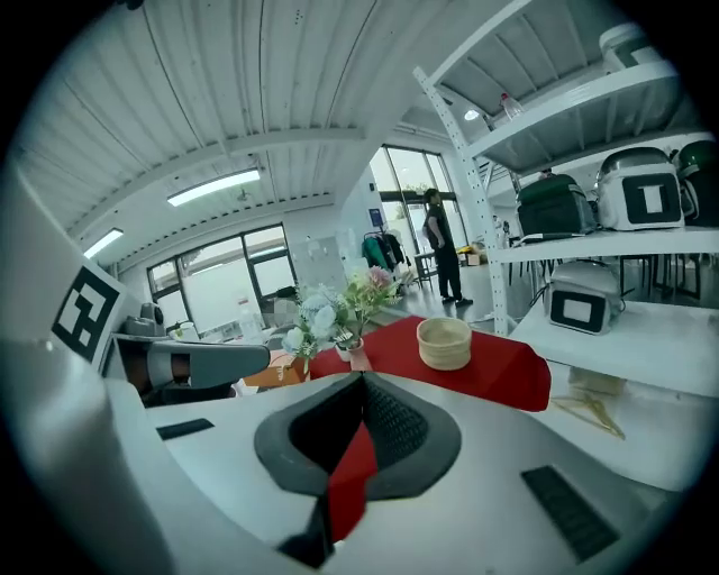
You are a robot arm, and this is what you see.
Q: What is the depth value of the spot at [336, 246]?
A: around 3.27 m
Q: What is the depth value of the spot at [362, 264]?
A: around 3.47 m
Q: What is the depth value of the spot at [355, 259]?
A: around 3.45 m
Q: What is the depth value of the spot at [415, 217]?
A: around 4.76 m
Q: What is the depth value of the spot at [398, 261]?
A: around 3.82 m
